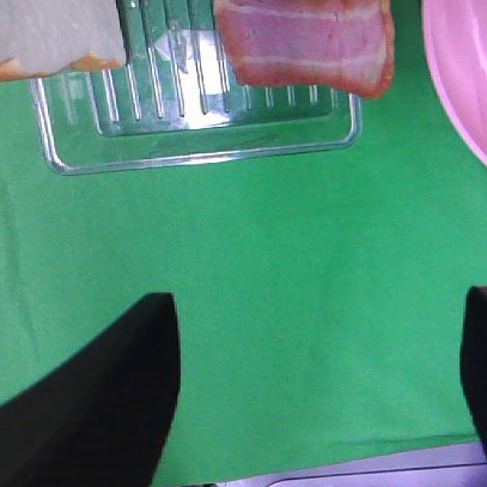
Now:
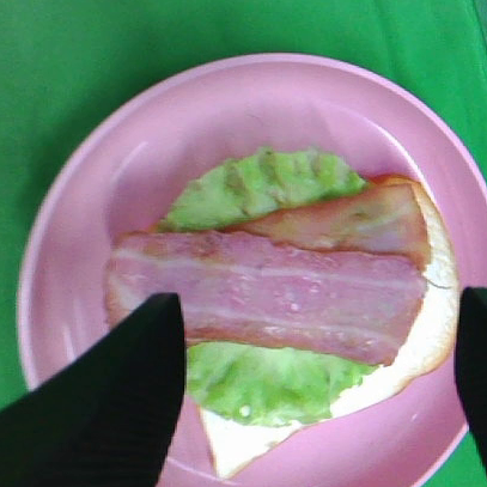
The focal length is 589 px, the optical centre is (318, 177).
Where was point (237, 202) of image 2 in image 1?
out of view
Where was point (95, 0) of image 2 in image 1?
out of view
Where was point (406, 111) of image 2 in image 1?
out of view
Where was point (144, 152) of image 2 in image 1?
out of view
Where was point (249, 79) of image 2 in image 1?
out of view
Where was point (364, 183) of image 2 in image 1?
out of view
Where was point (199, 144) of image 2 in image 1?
out of view
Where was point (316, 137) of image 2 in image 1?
out of view
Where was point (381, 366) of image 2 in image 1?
out of view
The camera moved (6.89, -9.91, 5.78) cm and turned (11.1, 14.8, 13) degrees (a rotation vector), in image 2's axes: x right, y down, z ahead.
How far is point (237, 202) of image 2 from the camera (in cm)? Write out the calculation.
In image 1: out of view, so can't triangulate
Depth ~ 23.7 cm
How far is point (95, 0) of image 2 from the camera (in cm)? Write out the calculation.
In image 1: out of view, so can't triangulate
Depth ~ 24.2 cm
